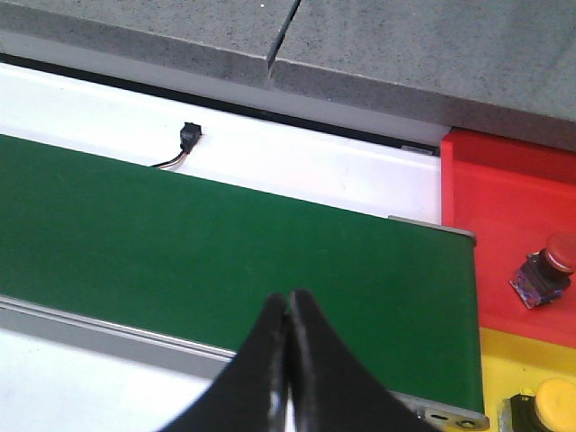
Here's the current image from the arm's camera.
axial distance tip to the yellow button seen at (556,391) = 14 centimeters.
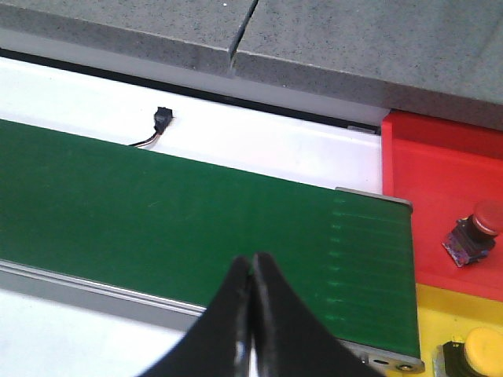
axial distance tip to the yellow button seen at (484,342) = 14 centimeters.
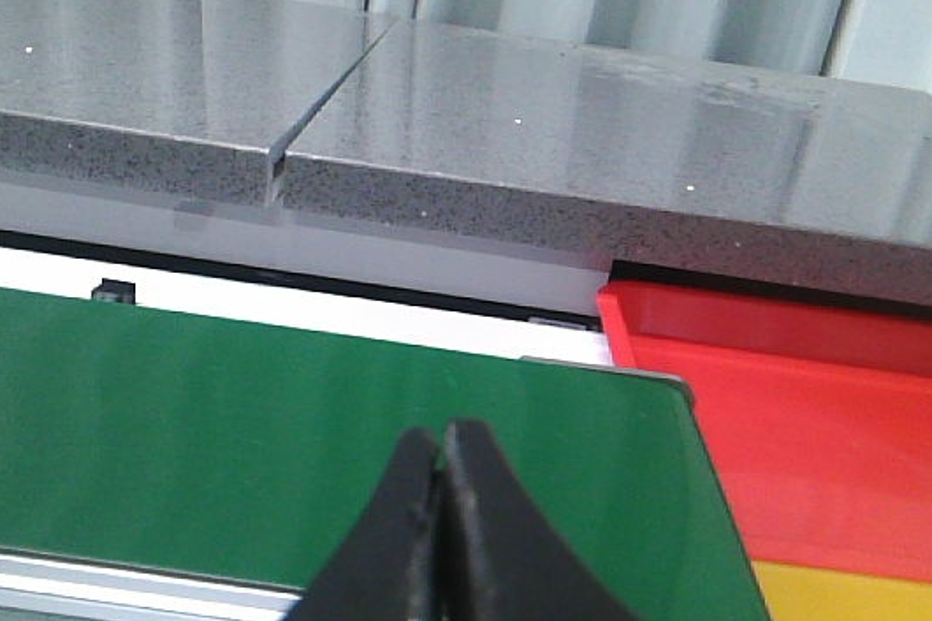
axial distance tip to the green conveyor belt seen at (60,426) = 17 centimeters.
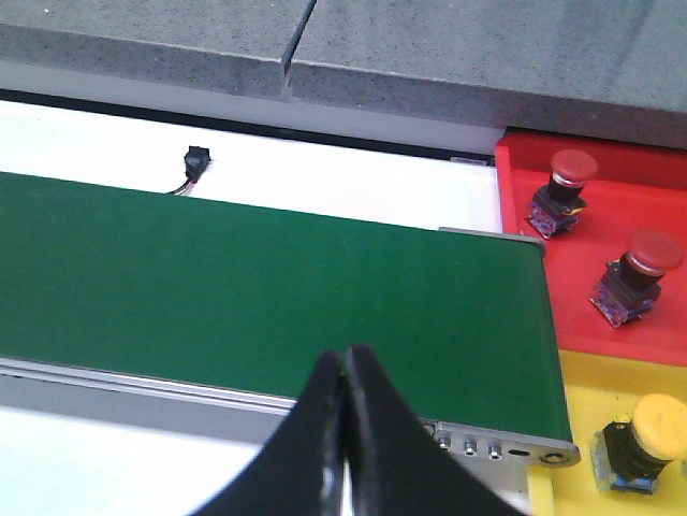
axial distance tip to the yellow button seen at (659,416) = 15 centimeters.
